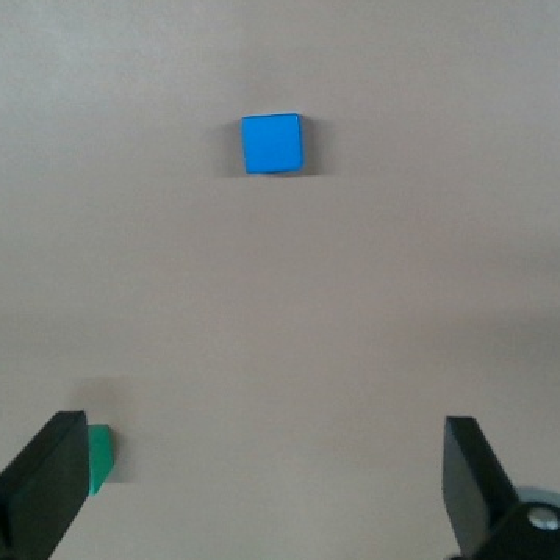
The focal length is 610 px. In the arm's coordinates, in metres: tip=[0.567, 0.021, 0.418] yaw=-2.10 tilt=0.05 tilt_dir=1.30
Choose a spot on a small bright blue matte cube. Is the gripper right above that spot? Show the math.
Small bright blue matte cube: pixel (271, 136)
Spot straight below the gripper: (318, 216)
Offset right in the picture ≈ -0.039 m
Offset up in the picture ≈ 0.076 m
Picture right, in the arm's axes = (cos(yaw), sin(yaw)) = (cos(-2.10), sin(-2.10)) = (-0.505, -0.863)
Picture up, in the arm's axes = (-sin(yaw), cos(yaw)) = (0.863, -0.505)
Move = offset right * picture right + offset up * picture up = -0.039 * (-0.505, -0.863) + 0.076 * (0.863, -0.505) = (0.085, -0.005) m
New position = tip + move = (0.567, 0.021) + (0.085, -0.005) = (0.652, 0.016) m
Distance to move = sqrt(0.085^2 + (-0.005)^2) = 0.085 m
Lined up (within 0.02 m)? 0.085 >= 0.02, so no
